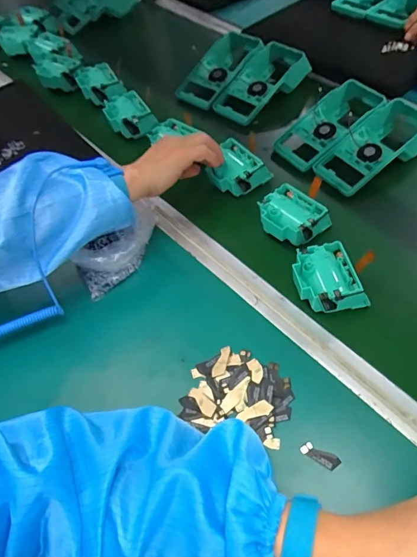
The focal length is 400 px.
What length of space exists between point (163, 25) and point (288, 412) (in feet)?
3.211

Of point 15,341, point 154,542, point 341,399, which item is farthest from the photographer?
point 15,341

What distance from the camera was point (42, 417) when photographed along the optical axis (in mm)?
327

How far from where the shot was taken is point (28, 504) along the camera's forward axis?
25.1 centimetres

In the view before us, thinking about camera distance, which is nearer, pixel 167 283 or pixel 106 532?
pixel 106 532

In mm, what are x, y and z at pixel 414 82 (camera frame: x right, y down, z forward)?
(372, -346, 715)

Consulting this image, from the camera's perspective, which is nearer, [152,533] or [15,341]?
[152,533]

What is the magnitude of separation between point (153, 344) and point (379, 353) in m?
0.252

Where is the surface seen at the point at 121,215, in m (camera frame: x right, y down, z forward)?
(-0.096, -0.067, 0.469)

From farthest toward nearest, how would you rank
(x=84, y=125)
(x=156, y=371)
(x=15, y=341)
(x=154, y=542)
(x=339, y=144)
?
(x=84, y=125) → (x=339, y=144) → (x=15, y=341) → (x=156, y=371) → (x=154, y=542)

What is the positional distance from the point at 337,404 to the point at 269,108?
0.556m

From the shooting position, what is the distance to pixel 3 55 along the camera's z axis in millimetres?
969

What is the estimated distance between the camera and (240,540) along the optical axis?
246 millimetres

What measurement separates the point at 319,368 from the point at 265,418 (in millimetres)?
81

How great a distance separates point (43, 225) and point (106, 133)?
14.09 inches

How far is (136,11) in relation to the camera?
1.083 metres

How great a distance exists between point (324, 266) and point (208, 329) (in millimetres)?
151

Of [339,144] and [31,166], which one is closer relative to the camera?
[31,166]

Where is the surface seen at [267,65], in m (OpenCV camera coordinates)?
(0.117, -0.399, 0.790)

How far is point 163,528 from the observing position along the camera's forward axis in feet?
0.880

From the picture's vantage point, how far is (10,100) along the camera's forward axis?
0.839 metres

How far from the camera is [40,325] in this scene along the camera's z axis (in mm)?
485

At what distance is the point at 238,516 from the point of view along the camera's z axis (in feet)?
0.839
